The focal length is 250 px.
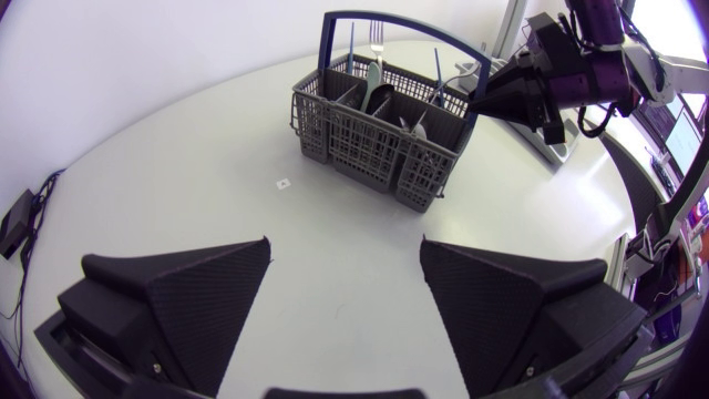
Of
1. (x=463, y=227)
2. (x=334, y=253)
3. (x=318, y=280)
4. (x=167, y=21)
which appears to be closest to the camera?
(x=318, y=280)

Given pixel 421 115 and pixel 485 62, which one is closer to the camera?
pixel 485 62

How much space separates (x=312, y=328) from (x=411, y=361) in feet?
0.374

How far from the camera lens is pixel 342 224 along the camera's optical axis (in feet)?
1.040

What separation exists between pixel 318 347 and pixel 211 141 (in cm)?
37.1

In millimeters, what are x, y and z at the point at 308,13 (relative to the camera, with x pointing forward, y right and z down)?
(545, -93, -434)

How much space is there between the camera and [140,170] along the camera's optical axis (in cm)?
35.3

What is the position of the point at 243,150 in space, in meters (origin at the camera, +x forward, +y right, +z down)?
(0.391, -0.167, -0.051)

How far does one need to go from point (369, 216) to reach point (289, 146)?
0.574ft

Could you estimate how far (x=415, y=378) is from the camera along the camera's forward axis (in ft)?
0.654

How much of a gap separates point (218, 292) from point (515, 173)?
1.602ft

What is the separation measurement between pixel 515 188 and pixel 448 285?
0.390 meters

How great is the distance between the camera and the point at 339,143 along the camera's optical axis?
12.85 inches

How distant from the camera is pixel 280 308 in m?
0.246

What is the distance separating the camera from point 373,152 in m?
0.305

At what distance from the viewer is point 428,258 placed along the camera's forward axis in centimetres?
10.0

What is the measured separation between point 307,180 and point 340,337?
0.711 feet

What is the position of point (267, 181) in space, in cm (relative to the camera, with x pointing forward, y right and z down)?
(35.4, -11.1, 0.0)

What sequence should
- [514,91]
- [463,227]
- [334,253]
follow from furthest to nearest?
[463,227], [334,253], [514,91]

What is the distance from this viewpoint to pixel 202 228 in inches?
11.73

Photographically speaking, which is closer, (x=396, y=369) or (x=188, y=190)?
(x=396, y=369)

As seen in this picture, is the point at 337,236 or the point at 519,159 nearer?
the point at 337,236

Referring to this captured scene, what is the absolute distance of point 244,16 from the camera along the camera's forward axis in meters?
0.458
